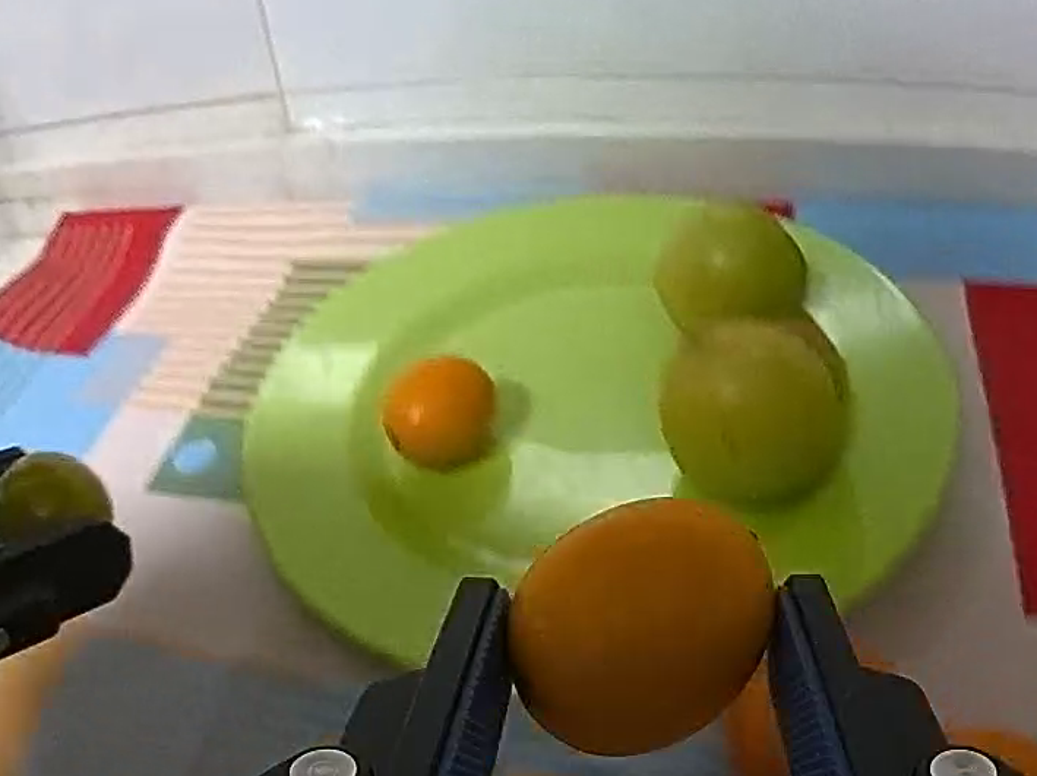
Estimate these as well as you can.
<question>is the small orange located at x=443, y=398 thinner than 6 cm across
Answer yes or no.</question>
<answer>yes</answer>
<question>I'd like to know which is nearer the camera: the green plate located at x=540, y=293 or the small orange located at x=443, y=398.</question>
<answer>the small orange</answer>
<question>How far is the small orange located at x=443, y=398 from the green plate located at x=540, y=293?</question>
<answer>approximately 8.4 cm</answer>
